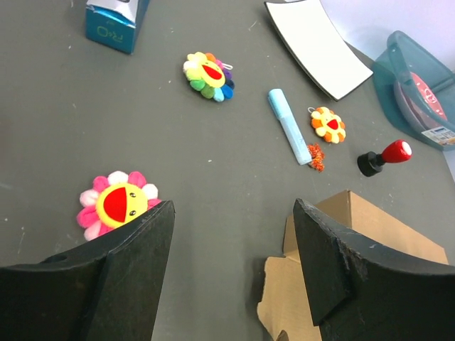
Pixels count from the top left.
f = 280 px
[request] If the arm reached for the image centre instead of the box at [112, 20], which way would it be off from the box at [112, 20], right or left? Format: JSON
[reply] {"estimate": "right"}
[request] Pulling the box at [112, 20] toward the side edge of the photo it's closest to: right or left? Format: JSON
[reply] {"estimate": "left"}
